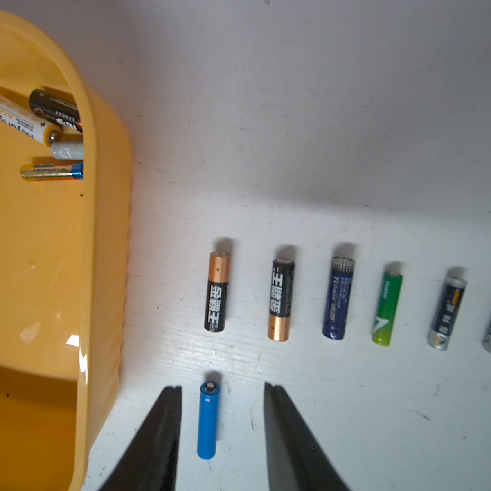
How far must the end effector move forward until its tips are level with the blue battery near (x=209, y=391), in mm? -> 64 mm.
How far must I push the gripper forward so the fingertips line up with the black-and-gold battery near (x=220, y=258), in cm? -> 8.6 cm.
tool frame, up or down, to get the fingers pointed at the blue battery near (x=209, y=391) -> Down.
